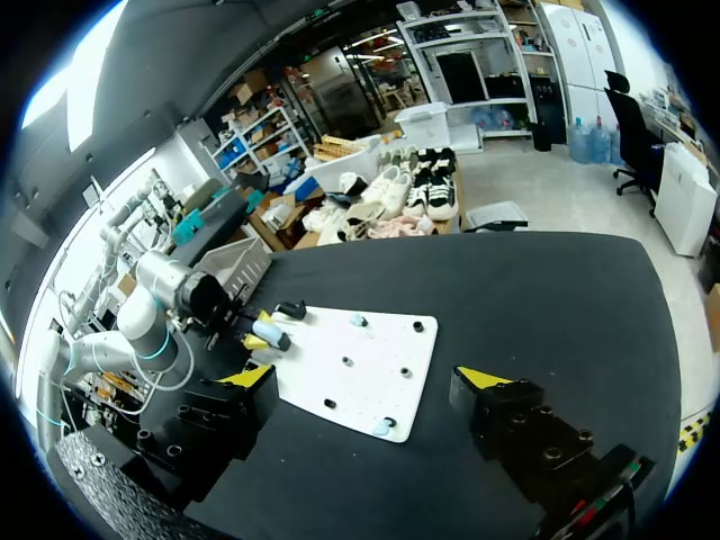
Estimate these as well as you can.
Operator: What distance is the point at 307,288 from the camera at?
Robot: 17.6 inches.
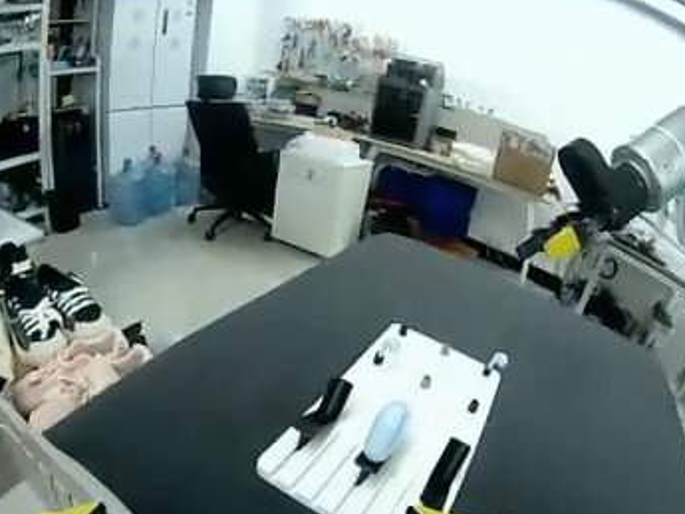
Operator: What distance is the point at 102,219 from the camera at?
Robot: 110.9 inches.
